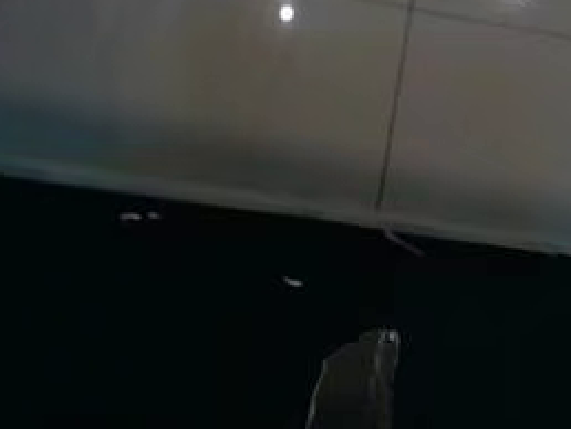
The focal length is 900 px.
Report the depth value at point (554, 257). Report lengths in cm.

98.5 centimeters

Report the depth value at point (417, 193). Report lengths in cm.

104.8 centimeters

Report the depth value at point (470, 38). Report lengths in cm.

124.3 centimeters

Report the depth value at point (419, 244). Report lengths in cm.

99.2 centimeters

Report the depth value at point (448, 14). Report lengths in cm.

127.5 centimeters

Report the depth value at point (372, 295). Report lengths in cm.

94.2 centimeters

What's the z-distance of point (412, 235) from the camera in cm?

100.2 centimeters

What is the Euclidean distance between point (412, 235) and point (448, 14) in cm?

42.3 centimeters

